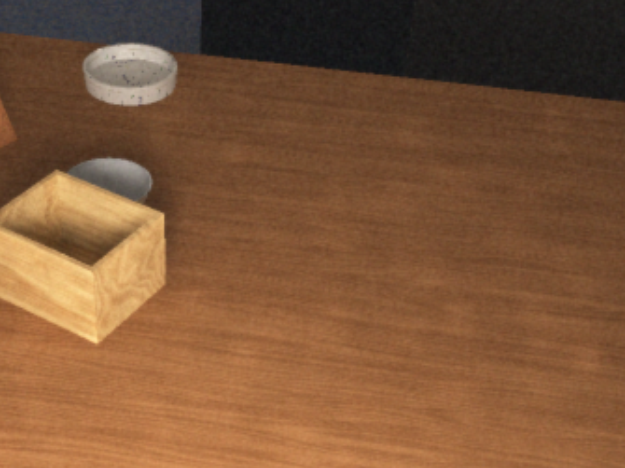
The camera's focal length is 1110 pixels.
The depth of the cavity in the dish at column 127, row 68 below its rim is 1.7 cm.
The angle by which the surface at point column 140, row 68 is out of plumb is 88 deg.
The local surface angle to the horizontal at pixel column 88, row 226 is 90 deg.
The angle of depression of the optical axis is 36 deg.
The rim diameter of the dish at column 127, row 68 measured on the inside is 10.0 cm.
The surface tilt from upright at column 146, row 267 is 0 deg.
